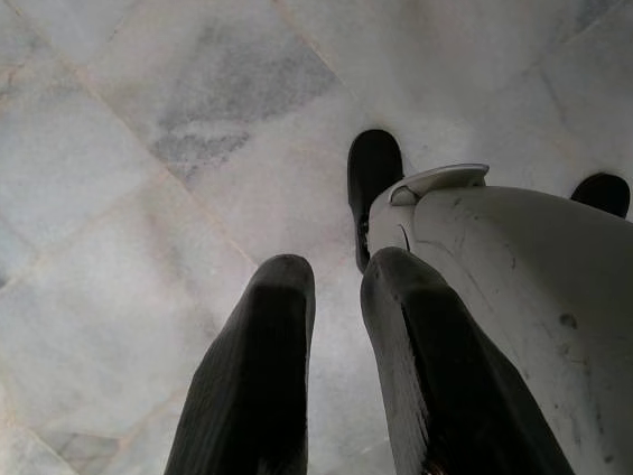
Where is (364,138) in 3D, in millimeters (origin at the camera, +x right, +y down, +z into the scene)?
(64, -133, 614)

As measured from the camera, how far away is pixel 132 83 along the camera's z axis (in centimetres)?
61.7

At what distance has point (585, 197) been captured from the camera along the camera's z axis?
610 millimetres

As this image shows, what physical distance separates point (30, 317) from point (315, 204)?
476 mm

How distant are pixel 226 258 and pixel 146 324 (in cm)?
16.6

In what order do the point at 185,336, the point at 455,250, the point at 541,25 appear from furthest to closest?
the point at 185,336 → the point at 541,25 → the point at 455,250

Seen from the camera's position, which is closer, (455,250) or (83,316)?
(455,250)

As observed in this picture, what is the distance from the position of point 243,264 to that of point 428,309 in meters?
0.604

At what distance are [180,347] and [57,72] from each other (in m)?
0.431

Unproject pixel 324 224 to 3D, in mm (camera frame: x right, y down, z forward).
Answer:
(10, -18, 644)

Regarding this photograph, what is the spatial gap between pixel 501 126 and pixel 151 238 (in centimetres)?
50.9

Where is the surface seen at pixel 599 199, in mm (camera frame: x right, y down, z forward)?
(373, -49, 606)

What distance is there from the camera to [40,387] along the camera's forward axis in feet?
2.343

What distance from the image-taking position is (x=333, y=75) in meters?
0.604

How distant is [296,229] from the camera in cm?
64.7

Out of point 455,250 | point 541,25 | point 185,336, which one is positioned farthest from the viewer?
point 185,336

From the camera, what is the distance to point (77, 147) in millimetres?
638

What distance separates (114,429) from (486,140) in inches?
28.11

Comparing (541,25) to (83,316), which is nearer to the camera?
(541,25)

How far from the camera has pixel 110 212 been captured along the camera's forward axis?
2.146 feet

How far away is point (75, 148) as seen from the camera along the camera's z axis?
0.638 meters

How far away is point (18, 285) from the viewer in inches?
26.88

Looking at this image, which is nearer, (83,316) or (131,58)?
(131,58)
